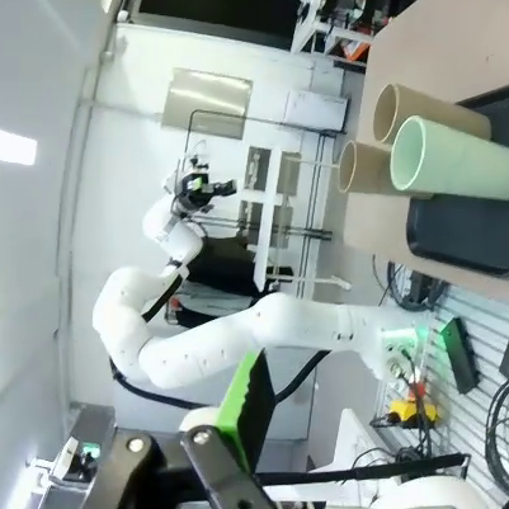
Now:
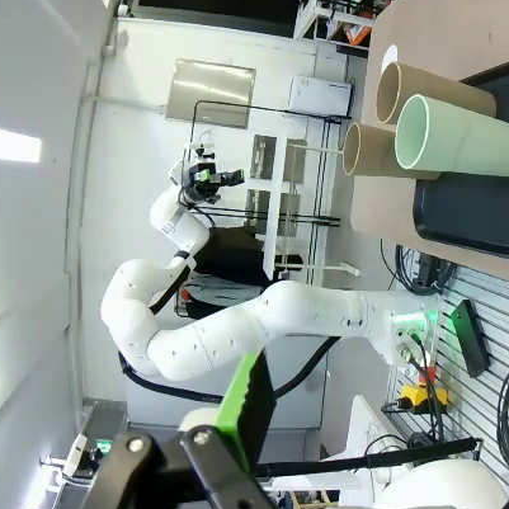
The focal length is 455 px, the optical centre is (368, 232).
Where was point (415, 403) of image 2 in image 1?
[404, 417]
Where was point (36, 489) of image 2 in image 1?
[21, 490]
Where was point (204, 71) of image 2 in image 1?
[201, 81]
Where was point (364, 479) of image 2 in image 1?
[352, 491]
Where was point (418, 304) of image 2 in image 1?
[408, 320]
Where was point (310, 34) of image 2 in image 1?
[308, 48]
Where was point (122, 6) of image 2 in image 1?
[122, 12]
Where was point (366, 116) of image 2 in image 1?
[362, 134]
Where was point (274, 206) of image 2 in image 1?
[267, 217]
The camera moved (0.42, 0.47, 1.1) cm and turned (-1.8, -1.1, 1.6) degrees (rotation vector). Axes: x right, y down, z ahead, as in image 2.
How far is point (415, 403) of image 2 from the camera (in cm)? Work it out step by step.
Same point in image 1: (404, 417)
Lens distortion: too large to triangulate
Estimated depth ≈ 93.1 cm
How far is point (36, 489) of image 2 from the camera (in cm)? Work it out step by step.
Same point in image 1: (21, 490)
Lens distortion: too large to triangulate
Estimated depth ≈ 253.9 cm
